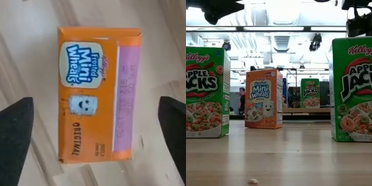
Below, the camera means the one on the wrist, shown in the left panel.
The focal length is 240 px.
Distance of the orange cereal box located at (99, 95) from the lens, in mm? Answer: 116 mm
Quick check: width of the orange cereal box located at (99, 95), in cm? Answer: 3.9 cm
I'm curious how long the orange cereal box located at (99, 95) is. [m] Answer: 0.067 m
